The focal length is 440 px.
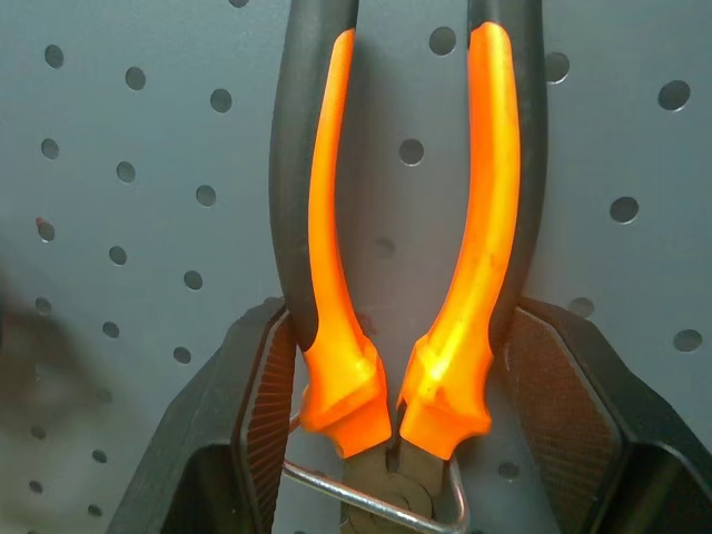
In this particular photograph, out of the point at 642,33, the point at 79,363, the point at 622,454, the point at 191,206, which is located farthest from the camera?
the point at 79,363

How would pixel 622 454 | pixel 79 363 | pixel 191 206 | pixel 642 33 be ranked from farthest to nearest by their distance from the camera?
pixel 79 363 → pixel 191 206 → pixel 642 33 → pixel 622 454

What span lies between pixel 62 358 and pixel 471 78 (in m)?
0.144

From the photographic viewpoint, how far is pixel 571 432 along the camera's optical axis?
6.9 cm

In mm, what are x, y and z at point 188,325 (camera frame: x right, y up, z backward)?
(-47, -17, -126)

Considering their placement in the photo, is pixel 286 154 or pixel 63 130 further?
pixel 63 130

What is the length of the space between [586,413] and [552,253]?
45 millimetres

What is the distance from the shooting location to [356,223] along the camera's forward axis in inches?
4.18

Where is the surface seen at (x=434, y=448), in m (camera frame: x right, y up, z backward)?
(0.018, -0.039, -0.095)

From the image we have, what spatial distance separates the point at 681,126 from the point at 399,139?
5.8cm

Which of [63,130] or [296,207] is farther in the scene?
[63,130]

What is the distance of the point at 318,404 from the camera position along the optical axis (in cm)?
9.2

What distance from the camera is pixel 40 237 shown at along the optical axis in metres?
0.125

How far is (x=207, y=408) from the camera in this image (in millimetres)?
64

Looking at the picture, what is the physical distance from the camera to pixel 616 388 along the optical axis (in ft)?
0.212

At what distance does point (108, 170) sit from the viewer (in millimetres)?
115

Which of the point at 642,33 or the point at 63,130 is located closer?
the point at 642,33

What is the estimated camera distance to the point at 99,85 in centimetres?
10.8

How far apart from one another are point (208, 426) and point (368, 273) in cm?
5.8

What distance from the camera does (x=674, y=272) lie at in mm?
98

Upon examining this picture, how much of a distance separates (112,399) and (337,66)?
0.128 metres

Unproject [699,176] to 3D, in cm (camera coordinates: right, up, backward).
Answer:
(7.4, 2.0, -9.2)

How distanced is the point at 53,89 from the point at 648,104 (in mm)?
140
